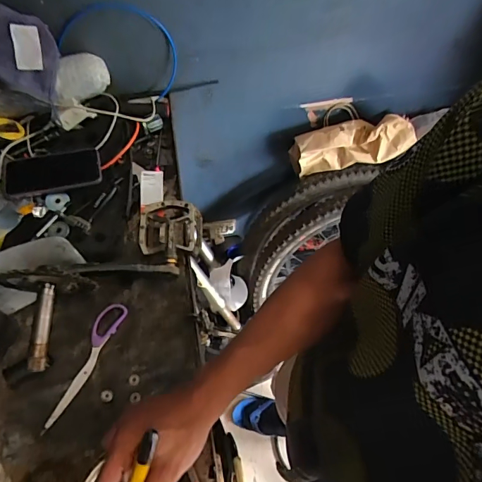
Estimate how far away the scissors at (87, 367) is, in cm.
58.5
